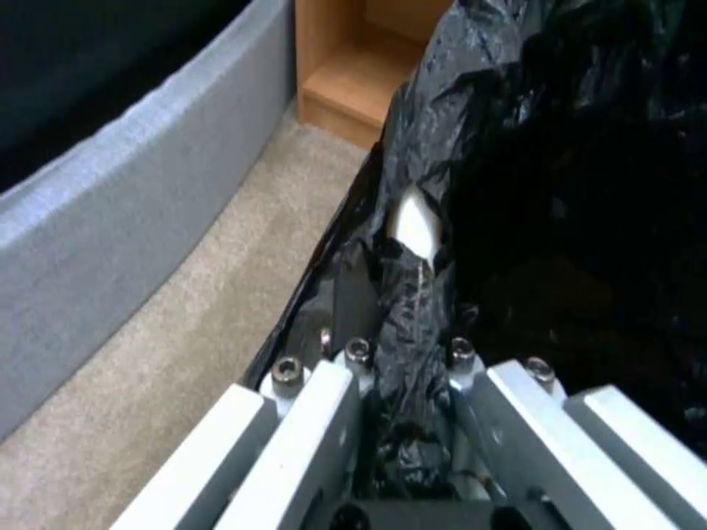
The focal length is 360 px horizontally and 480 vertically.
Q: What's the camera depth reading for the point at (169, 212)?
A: 0.506 meters
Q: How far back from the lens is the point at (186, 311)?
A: 0.524 meters
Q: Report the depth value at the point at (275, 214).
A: 0.635 meters
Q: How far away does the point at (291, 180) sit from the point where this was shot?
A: 0.682 meters
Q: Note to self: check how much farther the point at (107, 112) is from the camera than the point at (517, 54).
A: 0.286 meters
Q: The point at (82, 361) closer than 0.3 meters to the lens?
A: No
